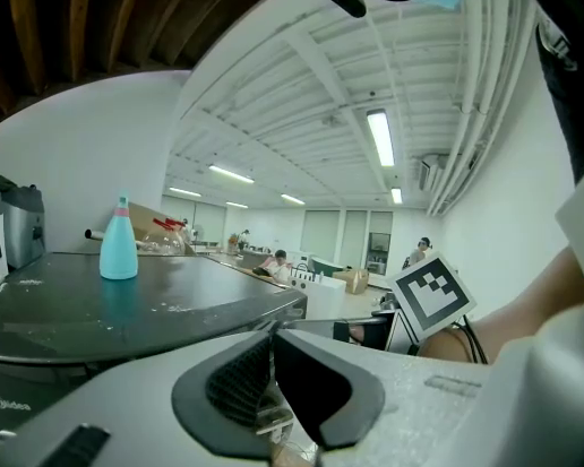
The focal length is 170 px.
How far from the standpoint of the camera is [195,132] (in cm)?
255.1

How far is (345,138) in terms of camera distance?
8.278 ft

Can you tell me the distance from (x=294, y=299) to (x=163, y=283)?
28.1cm

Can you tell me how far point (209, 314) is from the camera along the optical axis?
212 millimetres

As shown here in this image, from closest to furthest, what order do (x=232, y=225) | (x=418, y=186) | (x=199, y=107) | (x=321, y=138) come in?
(x=199, y=107) < (x=321, y=138) < (x=418, y=186) < (x=232, y=225)

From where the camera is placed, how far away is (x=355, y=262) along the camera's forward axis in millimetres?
4883

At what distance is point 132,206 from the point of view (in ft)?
3.374

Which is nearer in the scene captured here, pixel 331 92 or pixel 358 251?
pixel 331 92

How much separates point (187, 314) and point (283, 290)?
0.774ft

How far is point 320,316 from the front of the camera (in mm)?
2888

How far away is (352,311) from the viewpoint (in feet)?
10.438

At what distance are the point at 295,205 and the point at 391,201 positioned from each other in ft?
8.933

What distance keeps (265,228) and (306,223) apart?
4.275 ft

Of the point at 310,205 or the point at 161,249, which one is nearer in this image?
the point at 161,249

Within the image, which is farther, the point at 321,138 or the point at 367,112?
the point at 321,138

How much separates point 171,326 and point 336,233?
16.513 feet

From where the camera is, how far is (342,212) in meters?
4.936

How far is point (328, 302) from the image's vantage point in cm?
285.6

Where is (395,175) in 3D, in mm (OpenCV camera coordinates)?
(2291, -1279, 3444)

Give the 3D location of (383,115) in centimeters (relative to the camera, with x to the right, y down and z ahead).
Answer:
(92.9, -117.5, 144.9)

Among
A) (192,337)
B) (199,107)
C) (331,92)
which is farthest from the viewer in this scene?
(199,107)

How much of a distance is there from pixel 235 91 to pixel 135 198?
1.688 meters

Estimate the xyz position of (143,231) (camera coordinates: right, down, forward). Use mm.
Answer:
(-1133, -32, 1023)
